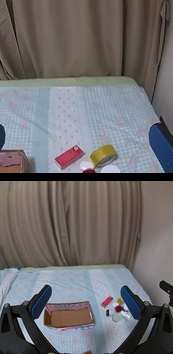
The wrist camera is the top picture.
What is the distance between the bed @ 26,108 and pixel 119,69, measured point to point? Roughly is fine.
Close to 59 centimetres.

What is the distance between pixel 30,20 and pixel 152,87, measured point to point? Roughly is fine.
Close to 86 centimetres.

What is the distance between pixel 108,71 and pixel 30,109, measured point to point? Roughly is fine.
Close to 53 centimetres.

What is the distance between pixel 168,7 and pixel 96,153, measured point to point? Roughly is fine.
Close to 83 centimetres.

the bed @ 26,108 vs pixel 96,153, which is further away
The bed @ 26,108, I'd say.

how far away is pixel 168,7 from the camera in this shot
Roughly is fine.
Roughly 80 centimetres from the viewpoint.

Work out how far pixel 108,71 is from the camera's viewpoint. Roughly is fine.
The camera is 104 centimetres from pixel 108,71.

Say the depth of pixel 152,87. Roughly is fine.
Pixel 152,87 sits about 109 centimetres away.

